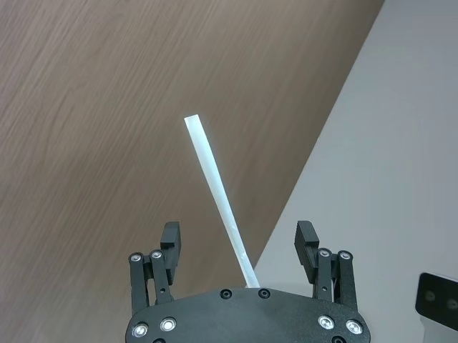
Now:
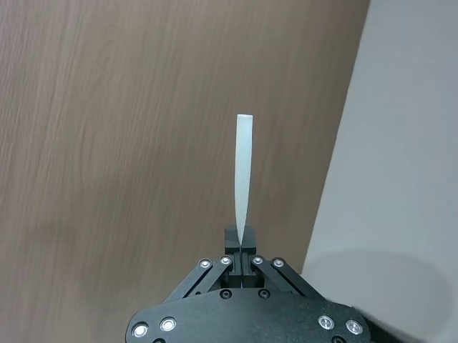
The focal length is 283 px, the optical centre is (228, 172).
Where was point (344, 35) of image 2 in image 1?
[329, 82]
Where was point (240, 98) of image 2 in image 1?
[227, 112]
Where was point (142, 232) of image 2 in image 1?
[94, 223]
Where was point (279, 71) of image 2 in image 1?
[268, 96]
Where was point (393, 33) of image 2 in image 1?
[369, 93]
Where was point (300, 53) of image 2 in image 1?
[290, 86]
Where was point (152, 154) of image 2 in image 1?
[129, 143]
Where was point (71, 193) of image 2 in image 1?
[30, 162]
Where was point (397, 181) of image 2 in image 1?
[347, 226]
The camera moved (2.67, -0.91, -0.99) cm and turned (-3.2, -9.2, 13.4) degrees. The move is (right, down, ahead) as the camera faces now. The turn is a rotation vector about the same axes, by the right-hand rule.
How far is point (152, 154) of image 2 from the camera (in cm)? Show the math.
Same point in image 1: (129, 143)
Lens distortion: small
Corrected for the turn = (129, 143) rotated by (3.2, 9.2, -13.4) degrees = (171, 146)
Disparity in x = 171 − 152 = 19 px
Pixels from centre = 171 − 228 = -57 px
Depth = (focal length × move right − pixels from centre × move ahead) ÷ disparity = (283 × 2.67 − (-57) × (-0.99)) ÷ 19 = (755.61 − 56.43) ÷ 19 = 699.18 ÷ 19 = 36.8 cm
